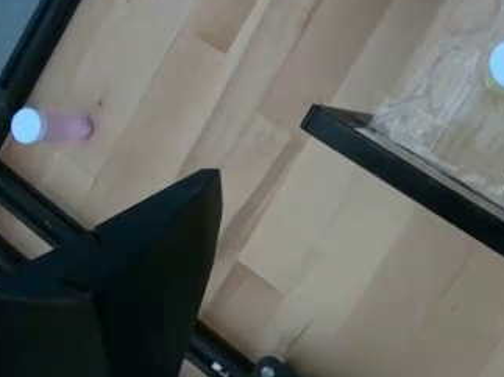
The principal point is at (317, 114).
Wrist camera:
**Question:** Where does the small pink bottle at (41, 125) lie, in metres, relative to the point between the gripper's closed fingertips? Use camera axes x right, y up, z backward.
**Answer:** (-0.215, 0.011, -0.263)

